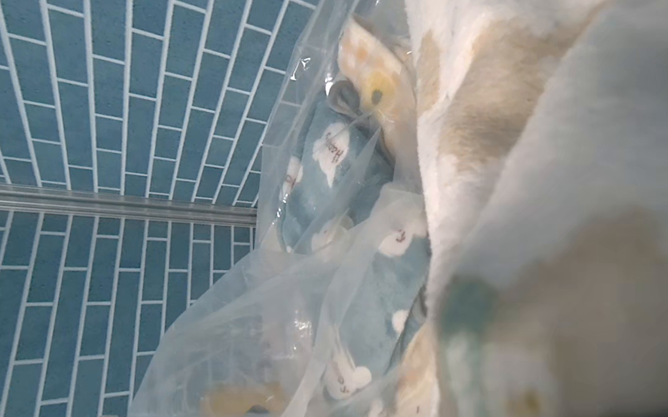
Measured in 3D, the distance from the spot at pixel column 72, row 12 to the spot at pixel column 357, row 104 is 365 millimeters.
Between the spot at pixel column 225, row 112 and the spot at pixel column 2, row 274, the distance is 458 millimeters.
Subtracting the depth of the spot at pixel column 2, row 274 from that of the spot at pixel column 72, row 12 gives -268 millimeters.
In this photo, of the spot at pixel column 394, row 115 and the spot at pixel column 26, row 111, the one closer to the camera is the spot at pixel column 394, row 115.
